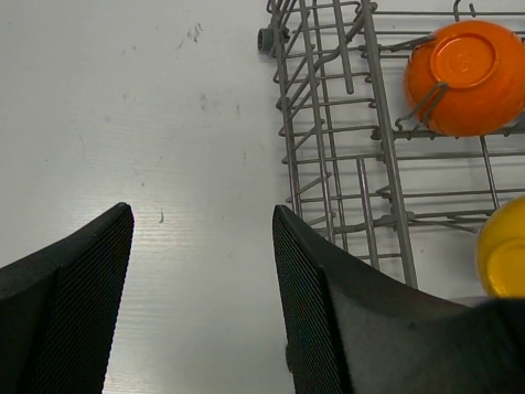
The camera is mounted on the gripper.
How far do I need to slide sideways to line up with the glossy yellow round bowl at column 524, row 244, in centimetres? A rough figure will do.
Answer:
25 to the right
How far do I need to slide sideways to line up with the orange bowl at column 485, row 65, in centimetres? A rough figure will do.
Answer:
24 to the right
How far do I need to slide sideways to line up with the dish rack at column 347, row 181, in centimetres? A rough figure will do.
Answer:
14 to the right
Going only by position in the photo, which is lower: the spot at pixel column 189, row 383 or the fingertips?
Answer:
the spot at pixel column 189, row 383
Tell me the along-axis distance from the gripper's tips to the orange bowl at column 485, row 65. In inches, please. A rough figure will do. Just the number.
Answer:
9
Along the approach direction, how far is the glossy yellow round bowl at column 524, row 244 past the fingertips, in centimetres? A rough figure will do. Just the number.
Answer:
9
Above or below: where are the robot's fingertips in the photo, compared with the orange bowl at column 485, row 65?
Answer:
below
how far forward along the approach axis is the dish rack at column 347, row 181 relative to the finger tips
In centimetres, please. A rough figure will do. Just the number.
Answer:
20
